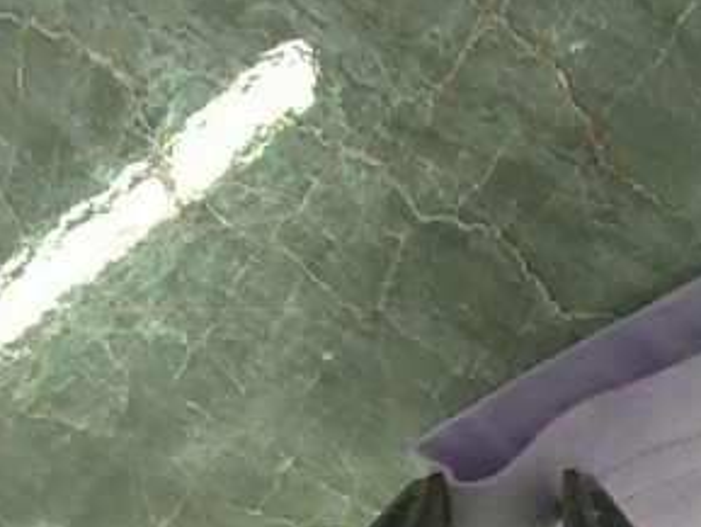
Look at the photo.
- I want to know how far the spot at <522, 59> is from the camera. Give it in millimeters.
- 148 millimeters
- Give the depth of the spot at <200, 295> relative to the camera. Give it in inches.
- 6.2 inches
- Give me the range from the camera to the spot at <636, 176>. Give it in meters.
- 0.149 meters
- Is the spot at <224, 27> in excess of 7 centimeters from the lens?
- yes
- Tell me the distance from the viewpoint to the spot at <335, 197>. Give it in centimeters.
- 15.3 centimeters
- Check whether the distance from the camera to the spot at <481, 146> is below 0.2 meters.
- yes
